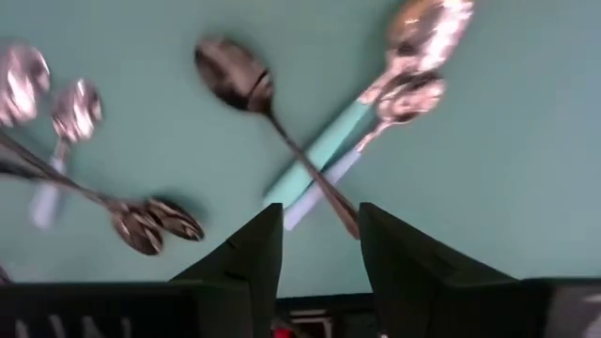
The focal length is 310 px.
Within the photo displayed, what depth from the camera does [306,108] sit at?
222 mm

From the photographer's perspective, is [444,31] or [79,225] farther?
[79,225]

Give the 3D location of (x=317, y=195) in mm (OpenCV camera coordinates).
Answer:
(16, 22, 266)

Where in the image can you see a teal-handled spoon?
(319, 154)

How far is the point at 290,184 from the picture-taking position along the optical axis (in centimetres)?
26.0

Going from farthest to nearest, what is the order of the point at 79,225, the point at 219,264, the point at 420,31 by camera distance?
1. the point at 79,225
2. the point at 420,31
3. the point at 219,264

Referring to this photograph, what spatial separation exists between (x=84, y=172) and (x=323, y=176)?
8.29 inches

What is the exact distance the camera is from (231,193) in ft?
0.89

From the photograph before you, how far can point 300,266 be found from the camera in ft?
1.07

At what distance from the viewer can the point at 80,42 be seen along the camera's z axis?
20.9 cm

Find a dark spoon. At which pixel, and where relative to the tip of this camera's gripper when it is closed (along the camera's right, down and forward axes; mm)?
(235, 69), offset (-55, -87, 98)

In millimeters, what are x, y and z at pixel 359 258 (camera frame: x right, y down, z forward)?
(61, 91, 314)

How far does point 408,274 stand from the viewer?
2.80 inches

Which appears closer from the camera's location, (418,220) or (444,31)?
(444,31)

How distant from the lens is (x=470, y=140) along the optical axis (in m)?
0.23

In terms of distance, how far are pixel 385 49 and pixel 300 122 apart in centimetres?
7.7

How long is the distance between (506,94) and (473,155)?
5.0 centimetres

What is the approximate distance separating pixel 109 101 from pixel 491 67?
0.28 meters

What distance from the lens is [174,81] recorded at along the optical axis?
218mm
